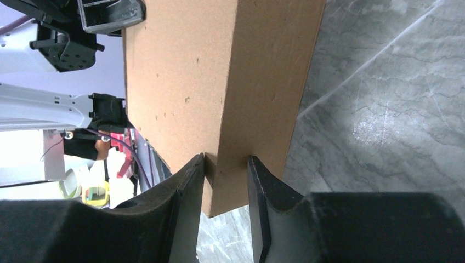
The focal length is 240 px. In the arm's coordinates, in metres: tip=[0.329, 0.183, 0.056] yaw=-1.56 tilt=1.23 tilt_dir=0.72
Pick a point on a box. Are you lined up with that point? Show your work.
Box: pixel (218, 53)
Going straight down, the gripper lands at: (278, 154)
Offset right in the picture ≈ 0.015 m (as if seen from straight overhead; perspective puts the point's pixel left of the landing spot)
Offset up in the picture ≈ 0.061 m
Picture right, in the arm's axes = (cos(yaw), sin(yaw)) = (cos(-1.56), sin(-1.56)) = (0.011, -1.000)
Picture up, in the arm's axes = (-sin(yaw), cos(yaw)) = (1.000, 0.011)
Move = offset right × picture right + offset up × picture up = 0.015 × (0.011, -1.000) + 0.061 × (1.000, 0.011) = (0.061, -0.014) m
Goal = tip + move = (0.329, 0.183) + (0.061, -0.014) = (0.390, 0.169) m
Length of the move = √(0.061² + (-0.014)²) = 0.063 m
Lined up (within 0.02 m)? 0.063 ≥ 0.02, so no
